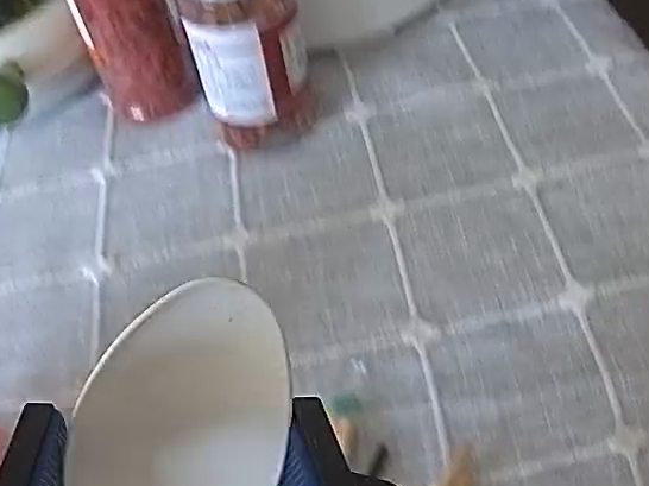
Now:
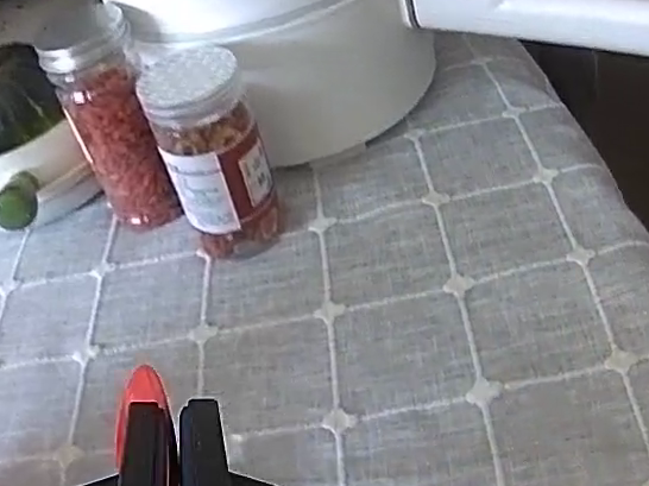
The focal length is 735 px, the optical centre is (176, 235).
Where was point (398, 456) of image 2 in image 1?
[495, 372]
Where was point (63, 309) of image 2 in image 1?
[63, 219]
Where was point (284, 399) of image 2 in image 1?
[352, 312]
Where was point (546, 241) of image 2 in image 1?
[612, 134]
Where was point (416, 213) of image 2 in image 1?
[467, 102]
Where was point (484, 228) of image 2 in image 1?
[543, 119]
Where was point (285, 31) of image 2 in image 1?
out of view
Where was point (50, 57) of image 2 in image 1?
out of view
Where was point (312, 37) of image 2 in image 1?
out of view
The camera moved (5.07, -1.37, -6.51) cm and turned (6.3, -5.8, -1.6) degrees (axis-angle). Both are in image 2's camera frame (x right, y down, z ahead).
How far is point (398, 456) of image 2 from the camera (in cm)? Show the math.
Same point in image 1: (495, 372)
Lens distortion: too large to triangulate
Depth ≈ 31.3 cm
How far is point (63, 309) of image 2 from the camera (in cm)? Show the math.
Same point in image 1: (63, 219)
Lens distortion: small
With the camera's turn undone = (63, 219) rotated by (-6.3, 5.8, 1.6) degrees = (137, 298)
Disparity in x = 137 − 63 = 74 px
Pixels from centre = 137 − 176 = -39 px
Depth = (focal length × move right − pixels from centre × move ahead) ÷ disparity = (735 × 5.07 − (-39) × (-6.51)) ÷ 74 = (3726.45 − 253.89) ÷ 74 = 3472.56 ÷ 74 = 46.9 cm
